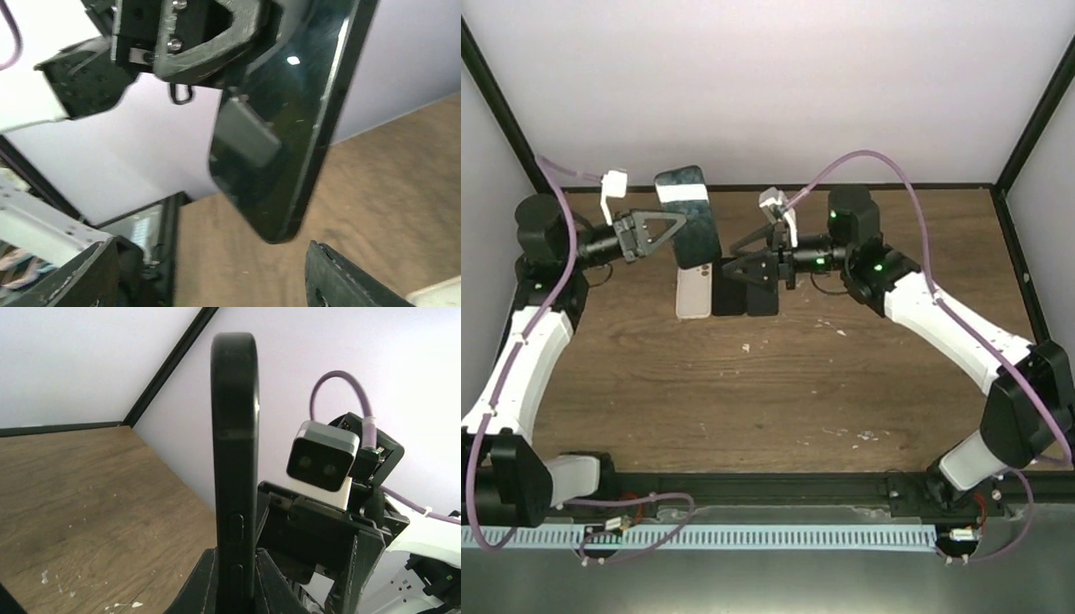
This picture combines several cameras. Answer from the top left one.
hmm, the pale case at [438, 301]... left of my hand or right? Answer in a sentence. Relative to my fingers, the pale case at [438, 301] is on my right.
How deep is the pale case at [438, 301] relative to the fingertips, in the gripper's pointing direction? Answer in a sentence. The remaining forward travel before the fingers are even with the pale case at [438, 301] is 168 millimetres.
